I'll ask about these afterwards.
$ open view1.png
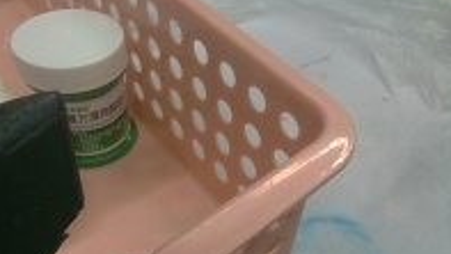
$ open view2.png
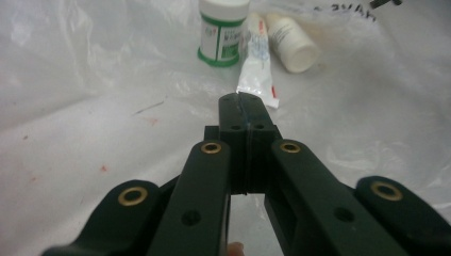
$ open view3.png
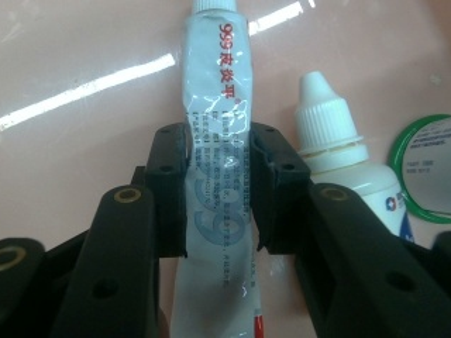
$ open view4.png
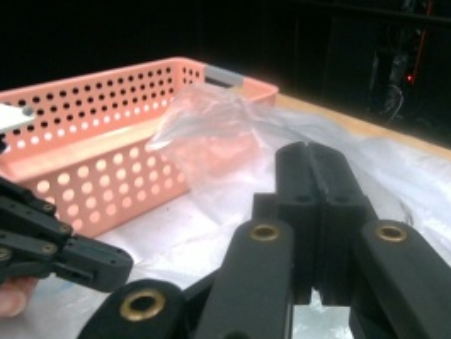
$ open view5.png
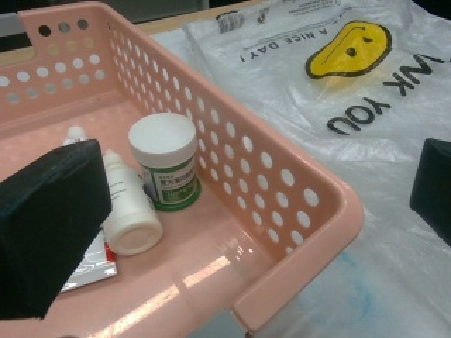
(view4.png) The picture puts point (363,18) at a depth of 1158 millimetres.
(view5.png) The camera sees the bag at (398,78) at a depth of 328 millimetres.
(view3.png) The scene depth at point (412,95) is 119 millimetres.
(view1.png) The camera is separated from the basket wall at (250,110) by 163 millimetres.
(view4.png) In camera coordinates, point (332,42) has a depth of 1535 millimetres.
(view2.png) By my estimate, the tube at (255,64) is 197 millimetres from the camera.
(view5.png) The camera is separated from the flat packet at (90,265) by 180 millimetres.
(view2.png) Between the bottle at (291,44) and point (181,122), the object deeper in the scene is the bottle at (291,44).
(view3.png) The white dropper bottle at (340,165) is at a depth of 91 millimetres.
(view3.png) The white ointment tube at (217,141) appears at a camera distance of 89 millimetres.
